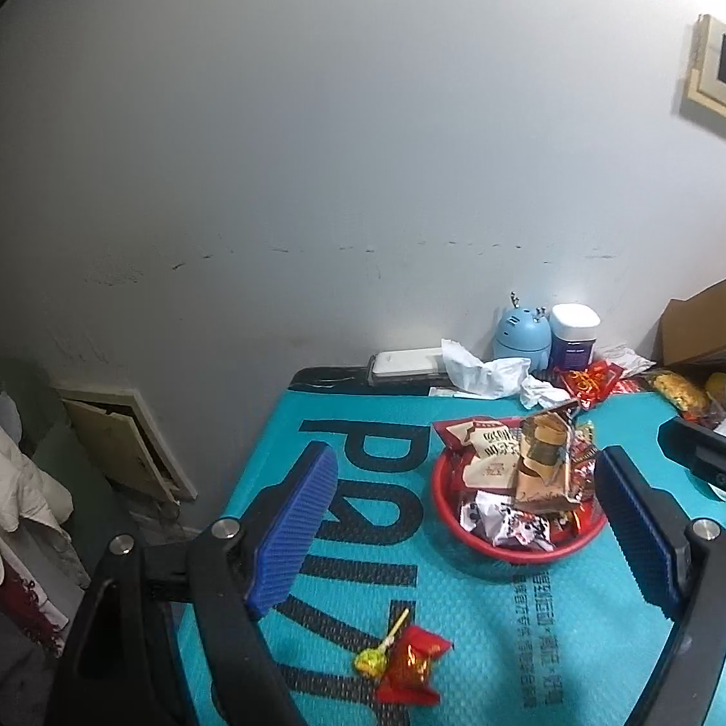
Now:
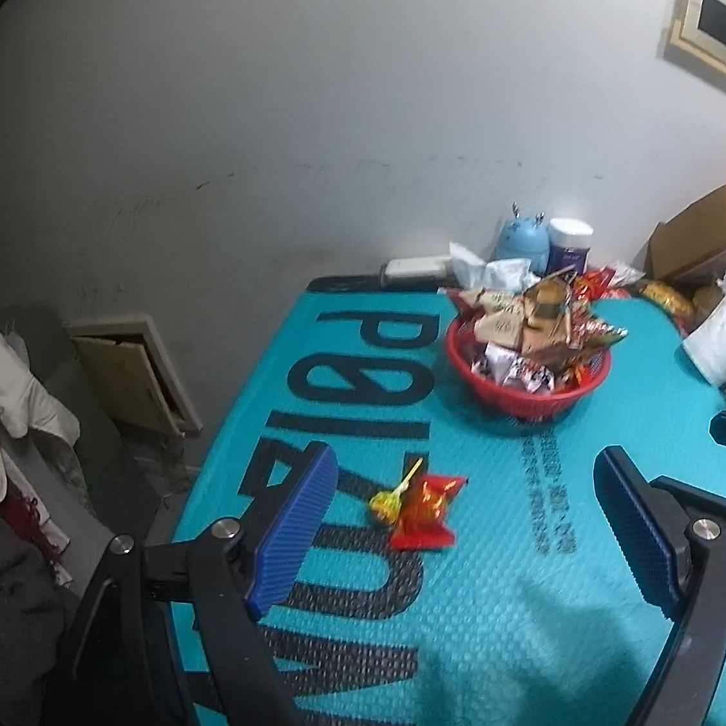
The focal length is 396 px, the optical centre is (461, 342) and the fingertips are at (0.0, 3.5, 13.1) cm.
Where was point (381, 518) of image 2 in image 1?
[366, 676]
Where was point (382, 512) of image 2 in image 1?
[367, 672]
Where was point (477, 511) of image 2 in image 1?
[462, 669]
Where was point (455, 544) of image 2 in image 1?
[440, 701]
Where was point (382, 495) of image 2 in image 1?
[367, 654]
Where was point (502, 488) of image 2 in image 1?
[490, 643]
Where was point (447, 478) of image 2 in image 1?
[433, 637]
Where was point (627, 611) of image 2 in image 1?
out of view
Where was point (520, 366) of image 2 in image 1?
[512, 519]
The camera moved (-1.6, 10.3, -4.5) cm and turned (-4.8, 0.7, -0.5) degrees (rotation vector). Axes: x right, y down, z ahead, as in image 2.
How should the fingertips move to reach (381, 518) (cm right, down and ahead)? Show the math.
Same point in image 1: (366, 676)
Lens distortion: too large to triangulate
Estimated depth ≈ 28.7 cm
Right of the camera ≈ -6.3 cm
Down from the camera ≈ 14.0 cm
Offset = (right, down, depth) - fingertips = (-6.3, 14.0, 28.7) - (0.0, 3.5, 13.1) = (-6.3, 10.5, 15.6) cm
Between the fingers? no
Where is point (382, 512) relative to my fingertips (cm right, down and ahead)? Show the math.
Same point in image 1: (367, 672)
Lens distortion: too large to triangulate
Estimated depth ≈ 28.7 cm
Right of the camera ≈ -6.2 cm
Down from the camera ≈ 13.4 cm
Offset = (right, down, depth) - fingertips = (-6.2, 13.4, 28.7) - (0.0, 3.5, 13.1) = (-6.2, 9.9, 15.6) cm
Between the fingers? no
